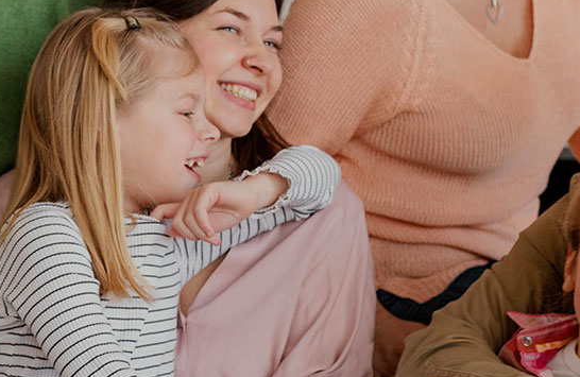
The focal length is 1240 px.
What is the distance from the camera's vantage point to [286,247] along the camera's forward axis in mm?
1660

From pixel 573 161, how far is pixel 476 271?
0.68 metres

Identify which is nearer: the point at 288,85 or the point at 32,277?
the point at 32,277

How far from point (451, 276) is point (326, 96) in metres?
0.36

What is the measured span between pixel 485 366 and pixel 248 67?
1.73 feet

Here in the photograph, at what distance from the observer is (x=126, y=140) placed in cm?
160

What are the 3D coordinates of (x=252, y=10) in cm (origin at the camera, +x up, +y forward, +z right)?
(25, 174, -5)

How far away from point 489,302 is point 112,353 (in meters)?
0.51

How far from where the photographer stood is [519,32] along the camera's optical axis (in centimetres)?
202

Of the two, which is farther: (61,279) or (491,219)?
(491,219)

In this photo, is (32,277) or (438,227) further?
(438,227)

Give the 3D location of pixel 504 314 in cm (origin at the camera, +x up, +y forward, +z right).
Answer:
(-16, 162, 28)

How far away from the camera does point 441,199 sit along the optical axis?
77.3 inches

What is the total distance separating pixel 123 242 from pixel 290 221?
0.26m

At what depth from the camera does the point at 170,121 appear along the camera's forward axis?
5.24 feet

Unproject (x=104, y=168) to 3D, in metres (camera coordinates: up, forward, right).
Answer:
(0.03, 1.55, -0.23)

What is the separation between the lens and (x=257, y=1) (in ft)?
5.73

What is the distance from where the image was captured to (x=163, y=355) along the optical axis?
61.9 inches

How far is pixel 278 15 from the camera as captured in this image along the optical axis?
1.84m

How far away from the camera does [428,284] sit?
6.38 ft
